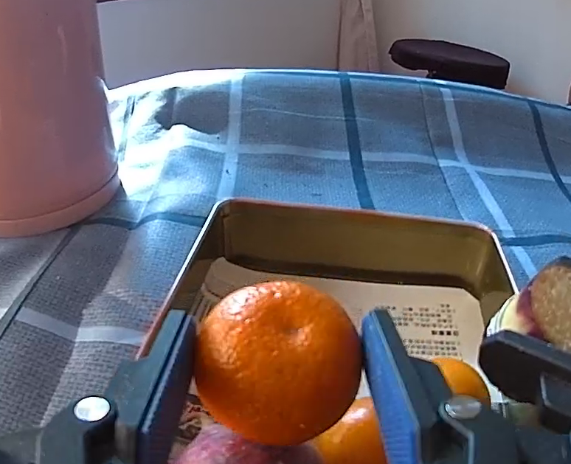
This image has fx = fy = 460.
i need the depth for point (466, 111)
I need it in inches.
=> 16.3in.
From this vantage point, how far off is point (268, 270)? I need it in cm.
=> 26.1cm.
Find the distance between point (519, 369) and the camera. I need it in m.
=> 0.102m.
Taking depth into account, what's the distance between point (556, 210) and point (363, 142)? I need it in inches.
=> 7.3in.
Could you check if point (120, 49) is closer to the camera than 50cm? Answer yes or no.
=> No.
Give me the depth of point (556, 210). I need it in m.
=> 0.342m.
